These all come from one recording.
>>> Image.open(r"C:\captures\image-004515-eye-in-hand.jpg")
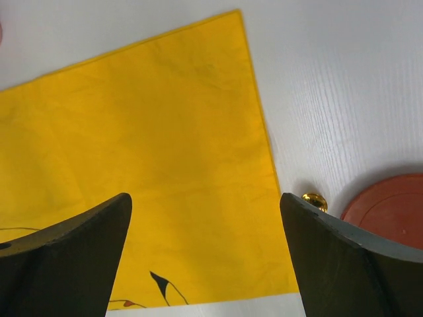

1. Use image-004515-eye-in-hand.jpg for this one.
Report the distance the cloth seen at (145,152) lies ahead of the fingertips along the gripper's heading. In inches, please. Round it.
6in from the fingertips.
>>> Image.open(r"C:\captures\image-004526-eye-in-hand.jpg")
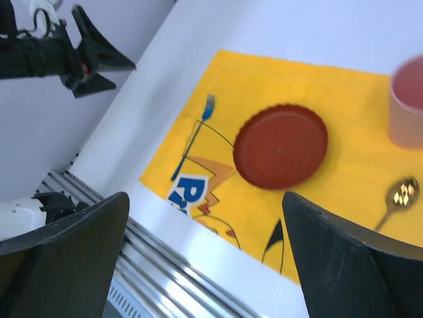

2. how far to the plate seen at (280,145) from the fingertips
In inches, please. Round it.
About 14in straight-line.
